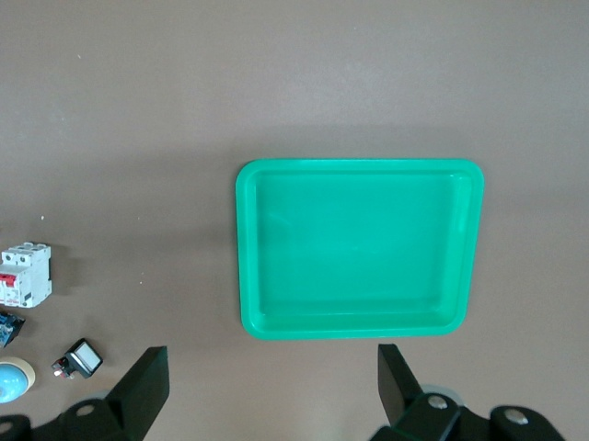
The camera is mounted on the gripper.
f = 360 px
Prompt: Looking at this photo, what's the depth of the breaker at (25,274)?
Response: Roughly 453 millimetres

Prompt: Say which is nearer to the lens: the spot at pixel (494,292) or the spot at pixel (451,53).
Response: The spot at pixel (451,53)

Prompt: Can you estimate how far the spot at pixel (400,54) is from the breaker at (25,274)?
Response: Roughly 558 millimetres

Prompt: Seen from the camera, which is farther off, the spot at pixel (33,168) or the spot at pixel (351,356)?
Response: The spot at pixel (351,356)

Prompt: Camera-to-spot at pixel (400,54) range?
Response: Roughly 453 millimetres

Prompt: Looking at this photo, what's the depth of the spot at pixel (103,260)?
Response: Roughly 508 millimetres

